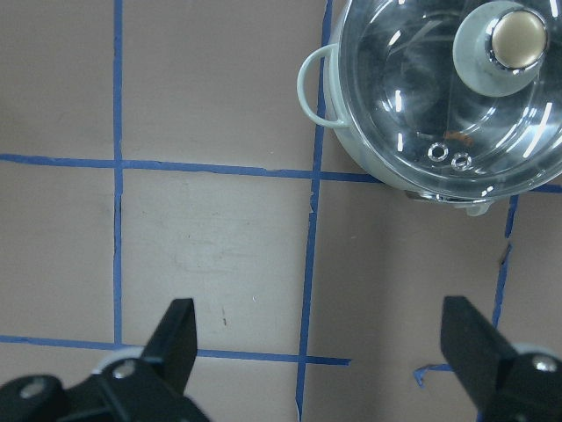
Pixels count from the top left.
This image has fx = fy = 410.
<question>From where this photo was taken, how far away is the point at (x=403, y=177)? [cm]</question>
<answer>Close to 35.4 cm.</answer>
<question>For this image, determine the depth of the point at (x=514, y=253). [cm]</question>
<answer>Its depth is about 50.4 cm.</answer>
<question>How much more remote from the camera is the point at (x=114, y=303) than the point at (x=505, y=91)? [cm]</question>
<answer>Roughly 21.2 cm.</answer>
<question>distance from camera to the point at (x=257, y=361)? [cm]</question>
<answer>53.1 cm or so.</answer>
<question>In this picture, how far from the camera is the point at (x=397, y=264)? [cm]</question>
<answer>The camera is 50.8 cm from the point at (x=397, y=264).</answer>
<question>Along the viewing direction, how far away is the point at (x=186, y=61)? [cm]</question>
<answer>The camera is 47.6 cm from the point at (x=186, y=61).</answer>
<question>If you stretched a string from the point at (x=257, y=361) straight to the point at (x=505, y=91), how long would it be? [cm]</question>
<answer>Straight line: 41.4 cm.</answer>
